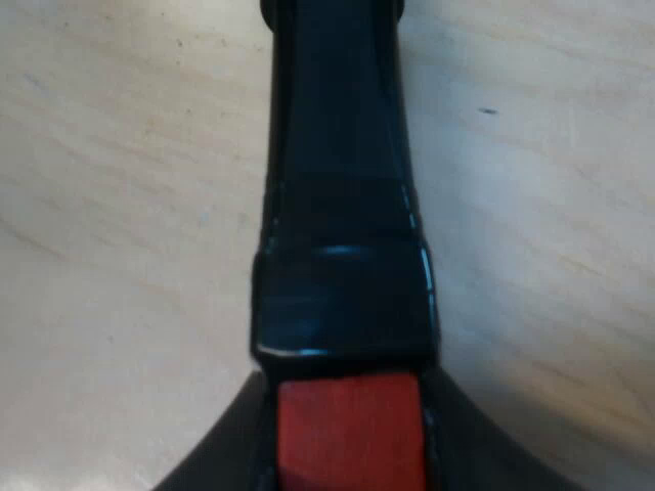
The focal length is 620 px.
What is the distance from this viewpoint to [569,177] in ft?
0.468

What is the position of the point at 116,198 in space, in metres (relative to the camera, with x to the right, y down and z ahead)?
(-0.052, -0.014, 0.148)

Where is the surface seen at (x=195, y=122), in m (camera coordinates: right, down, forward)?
(-0.034, -0.033, 0.153)

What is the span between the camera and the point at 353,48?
0.352 feet

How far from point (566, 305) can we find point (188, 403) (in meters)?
0.083

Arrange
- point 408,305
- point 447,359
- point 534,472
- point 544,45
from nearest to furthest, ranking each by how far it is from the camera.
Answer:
point 534,472
point 408,305
point 447,359
point 544,45

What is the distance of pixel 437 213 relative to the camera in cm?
14.2

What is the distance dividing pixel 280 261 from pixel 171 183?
0.066m

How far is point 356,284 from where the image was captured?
0.301 ft

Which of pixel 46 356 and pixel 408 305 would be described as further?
pixel 46 356

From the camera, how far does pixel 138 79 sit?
15.8cm

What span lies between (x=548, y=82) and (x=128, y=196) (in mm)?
103

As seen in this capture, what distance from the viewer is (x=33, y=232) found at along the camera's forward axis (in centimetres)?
14.7

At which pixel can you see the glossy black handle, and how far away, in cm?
(343, 205), 9.6 cm

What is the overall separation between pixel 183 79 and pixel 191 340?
0.066 m

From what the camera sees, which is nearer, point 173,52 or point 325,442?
point 325,442

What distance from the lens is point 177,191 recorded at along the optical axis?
0.485 ft

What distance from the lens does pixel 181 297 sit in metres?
0.140
